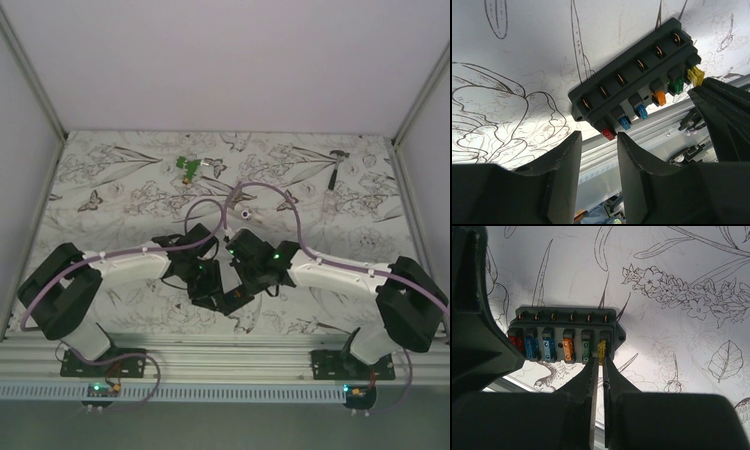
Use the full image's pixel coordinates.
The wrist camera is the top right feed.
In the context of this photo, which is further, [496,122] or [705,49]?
[705,49]

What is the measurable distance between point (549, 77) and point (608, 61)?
4.2cm

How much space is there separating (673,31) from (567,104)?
0.093 metres

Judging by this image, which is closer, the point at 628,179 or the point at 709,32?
the point at 628,179

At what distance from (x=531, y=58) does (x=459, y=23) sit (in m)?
0.033

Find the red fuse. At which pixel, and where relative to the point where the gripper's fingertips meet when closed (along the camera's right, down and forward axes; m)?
[608, 134], offset (0.012, -0.002, -0.016)

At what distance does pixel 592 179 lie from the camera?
0.357 meters

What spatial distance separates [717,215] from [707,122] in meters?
0.126

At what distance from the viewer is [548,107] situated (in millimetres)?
135

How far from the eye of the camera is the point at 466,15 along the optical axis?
0.228ft

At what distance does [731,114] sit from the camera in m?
0.110

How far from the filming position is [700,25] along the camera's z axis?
15.0 cm

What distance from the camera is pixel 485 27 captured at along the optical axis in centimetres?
7.6

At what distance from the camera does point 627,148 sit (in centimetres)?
10.2

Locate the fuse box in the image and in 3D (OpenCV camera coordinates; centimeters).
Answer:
(638, 75), at (2.6, -2.6, 12.6)

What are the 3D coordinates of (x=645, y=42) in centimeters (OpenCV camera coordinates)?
(3.1, -4.9, 12.6)

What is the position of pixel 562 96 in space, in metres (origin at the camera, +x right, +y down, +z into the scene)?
(-0.028, -0.012, 0.133)

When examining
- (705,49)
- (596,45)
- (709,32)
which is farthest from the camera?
(705,49)

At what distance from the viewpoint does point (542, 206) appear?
0.197ft
